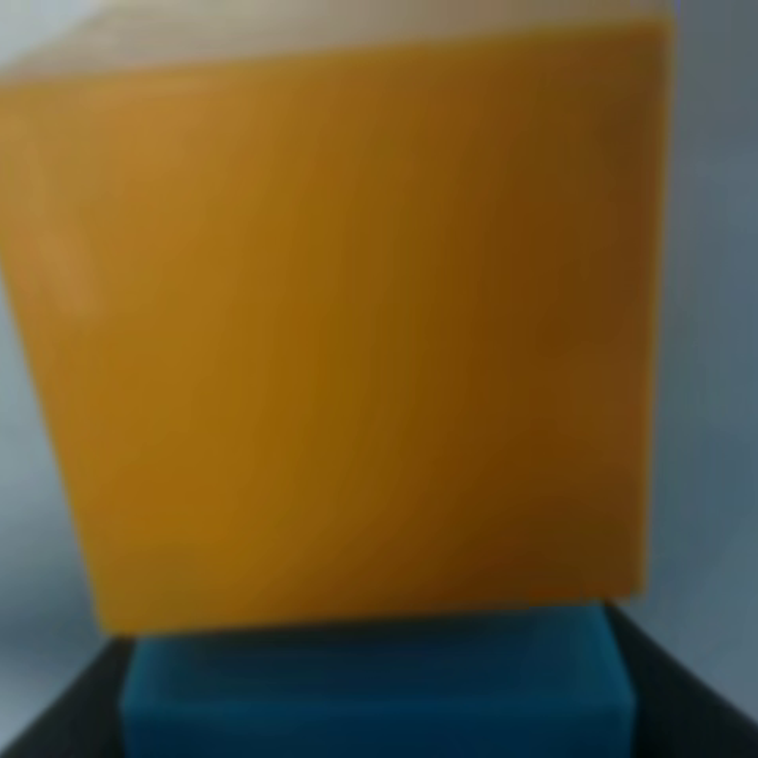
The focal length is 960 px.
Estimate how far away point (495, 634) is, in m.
0.093
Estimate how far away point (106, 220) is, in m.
0.061
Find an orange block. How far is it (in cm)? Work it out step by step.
Position in the image: (329, 248)
Edges: (21, 327), (655, 282)
Size in pixels = sqrt((655 - 21)^2 + (327 - 282)^2) = 636 px
Physical size ≈ 4.2 cm
Depth = focal length * physical size / size in pixels = 960 * 4.2 / 636 = 6.3 cm
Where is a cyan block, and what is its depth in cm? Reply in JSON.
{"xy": [507, 686], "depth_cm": 8.8}
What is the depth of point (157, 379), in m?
0.067
